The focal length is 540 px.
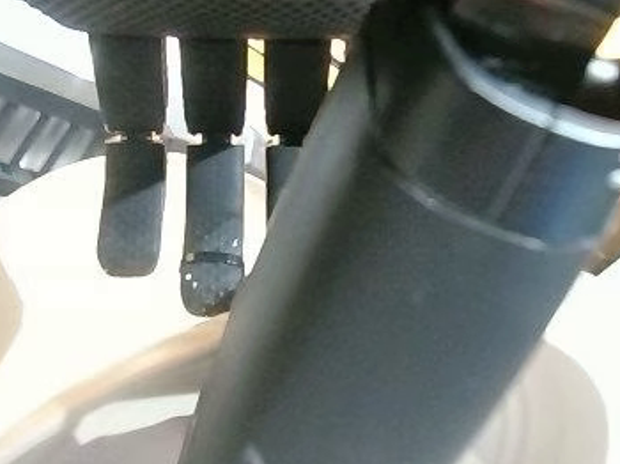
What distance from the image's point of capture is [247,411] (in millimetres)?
67

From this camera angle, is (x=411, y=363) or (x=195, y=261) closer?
(x=411, y=363)

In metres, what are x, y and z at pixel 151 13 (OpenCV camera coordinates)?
(-0.024, -0.033, 0.079)

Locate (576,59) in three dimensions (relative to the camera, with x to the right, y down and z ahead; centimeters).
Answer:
(2.6, -1.7, 5.3)

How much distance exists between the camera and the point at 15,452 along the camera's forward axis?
11.5 centimetres

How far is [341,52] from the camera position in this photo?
0.130m

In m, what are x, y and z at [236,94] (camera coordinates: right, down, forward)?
(-0.018, -0.033, 0.129)

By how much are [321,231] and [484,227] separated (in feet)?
0.054

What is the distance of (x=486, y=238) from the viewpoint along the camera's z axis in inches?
2.06

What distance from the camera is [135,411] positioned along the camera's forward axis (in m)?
0.121

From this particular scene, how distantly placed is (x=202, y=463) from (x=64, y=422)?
5.5 centimetres

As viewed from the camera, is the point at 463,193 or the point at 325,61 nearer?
the point at 463,193

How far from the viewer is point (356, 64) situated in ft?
0.189

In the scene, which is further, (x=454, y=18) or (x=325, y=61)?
(x=325, y=61)

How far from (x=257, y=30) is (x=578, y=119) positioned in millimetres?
55

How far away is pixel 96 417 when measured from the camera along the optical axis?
11.8 centimetres

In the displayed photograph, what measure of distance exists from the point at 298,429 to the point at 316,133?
0.035 metres

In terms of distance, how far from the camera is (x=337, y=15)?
0.256 feet

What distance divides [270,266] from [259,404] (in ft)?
0.055

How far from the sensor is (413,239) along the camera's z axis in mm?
53
